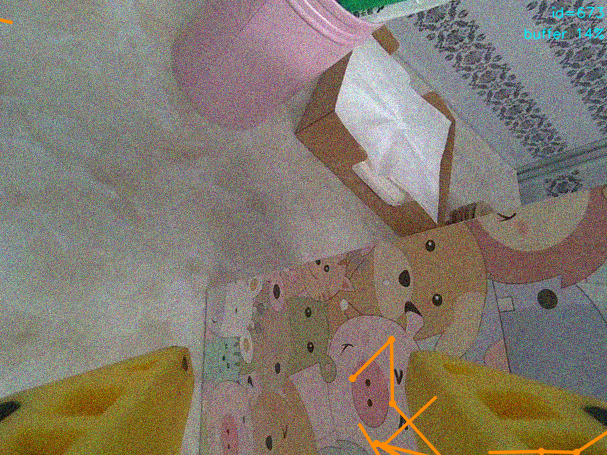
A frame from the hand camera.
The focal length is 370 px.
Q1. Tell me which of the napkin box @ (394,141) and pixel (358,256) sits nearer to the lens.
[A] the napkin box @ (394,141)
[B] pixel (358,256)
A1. B

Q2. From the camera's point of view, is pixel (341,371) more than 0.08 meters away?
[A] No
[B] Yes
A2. B

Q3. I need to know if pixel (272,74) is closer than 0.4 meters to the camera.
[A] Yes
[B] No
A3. A

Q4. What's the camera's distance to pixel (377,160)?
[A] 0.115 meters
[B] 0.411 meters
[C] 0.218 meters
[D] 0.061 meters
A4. B

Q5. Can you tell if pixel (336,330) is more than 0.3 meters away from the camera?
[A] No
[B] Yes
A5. A

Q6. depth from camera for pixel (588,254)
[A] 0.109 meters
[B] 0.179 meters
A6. A

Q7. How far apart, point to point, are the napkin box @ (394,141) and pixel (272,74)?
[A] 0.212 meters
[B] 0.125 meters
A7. A

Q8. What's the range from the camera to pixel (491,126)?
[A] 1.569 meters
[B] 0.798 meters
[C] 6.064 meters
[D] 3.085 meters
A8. B

